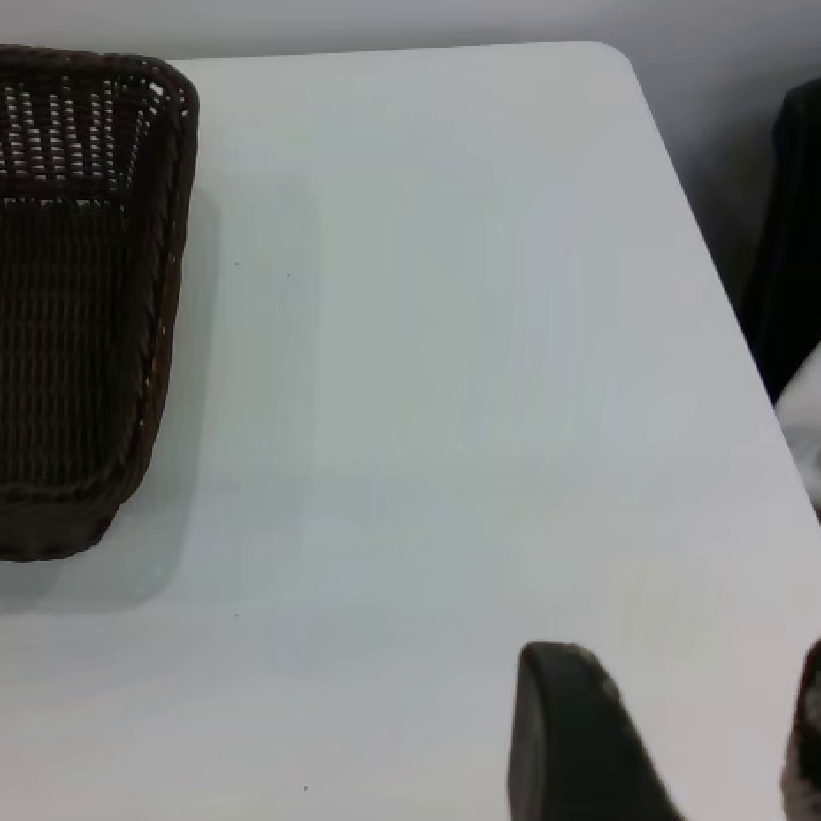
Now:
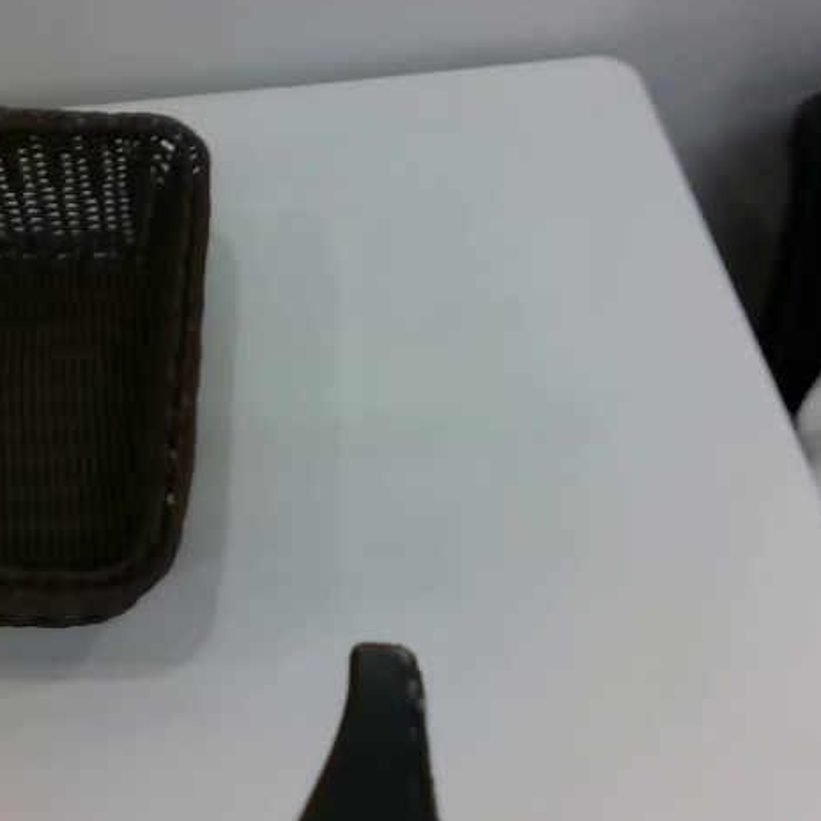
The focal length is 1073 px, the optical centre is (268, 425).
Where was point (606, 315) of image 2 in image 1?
[588, 282]
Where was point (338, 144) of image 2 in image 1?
[328, 110]
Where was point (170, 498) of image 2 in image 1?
[141, 422]
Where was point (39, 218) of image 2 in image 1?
[23, 161]
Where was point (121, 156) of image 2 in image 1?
[108, 99]
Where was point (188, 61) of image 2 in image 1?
[181, 23]
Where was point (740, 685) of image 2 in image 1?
[710, 640]
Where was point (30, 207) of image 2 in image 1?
[15, 149]
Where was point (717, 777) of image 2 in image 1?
[685, 729]
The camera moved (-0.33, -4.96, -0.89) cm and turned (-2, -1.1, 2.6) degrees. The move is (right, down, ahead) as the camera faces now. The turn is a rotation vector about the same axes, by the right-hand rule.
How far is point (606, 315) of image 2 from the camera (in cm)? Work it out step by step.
In image 1: (588, 282)
Lens distortion: small
Corrected for the turn = (588, 282) rotated by (2, 1.1, -2.6) degrees = (605, 228)
Disparity in y = 228 − 315 = -87 px
Pixels from centre = 228 − 425 = -197 px
Depth = (focal length × move down − pixels from centre × move ahead) ÷ disparity = (1073 × (-4.96) − (-197) × (-0.89)) ÷ (-87) = (-5322.08 − 175.33) ÷ (-87) = -5497.41 ÷ (-87) = 63.2 cm
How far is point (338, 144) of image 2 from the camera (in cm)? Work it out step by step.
In image 1: (328, 110)
Lens distortion: small
Corrected for the turn = (328, 110) rotated by (2, 1.1, -2.6) degrees = (334, 66)
Disparity in y = 66 − 144 = -78 px
Pixels from centre = 66 − 425 = -359 px
Depth = (focal length × move down − pixels from centre × move ahead) ÷ disparity = (1073 × (-4.96) − (-359) × (-0.89)) ÷ (-78) = (-5322.08 − 319.51) ÷ (-78) = -5641.59 ÷ (-78) = 72.3 cm
